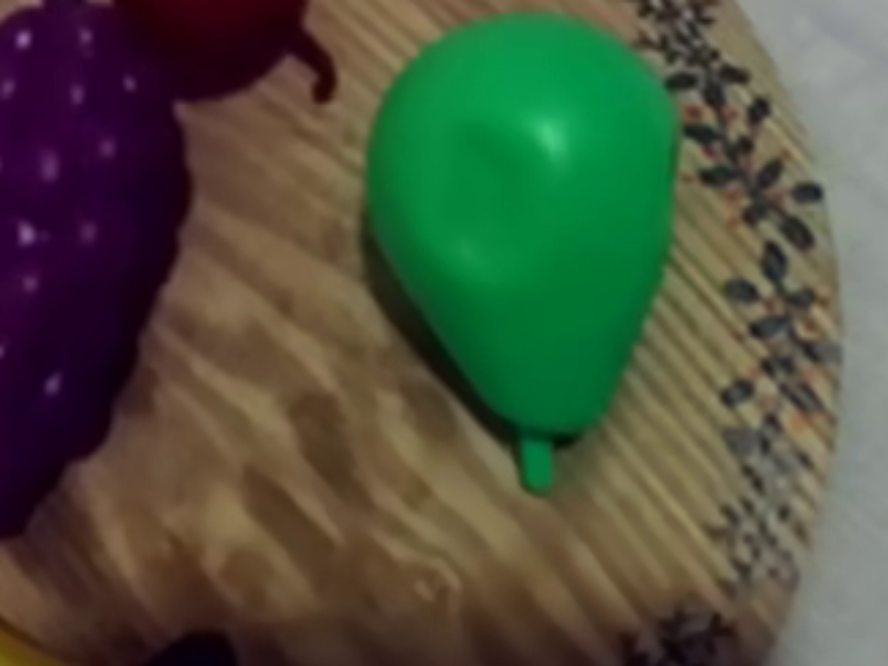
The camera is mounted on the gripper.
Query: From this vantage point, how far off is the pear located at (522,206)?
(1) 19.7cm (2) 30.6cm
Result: 1
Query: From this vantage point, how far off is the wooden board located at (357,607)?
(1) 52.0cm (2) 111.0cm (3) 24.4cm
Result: 3
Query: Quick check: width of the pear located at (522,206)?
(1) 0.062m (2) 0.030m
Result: 1
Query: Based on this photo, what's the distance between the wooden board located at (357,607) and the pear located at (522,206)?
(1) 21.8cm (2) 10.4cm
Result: 2
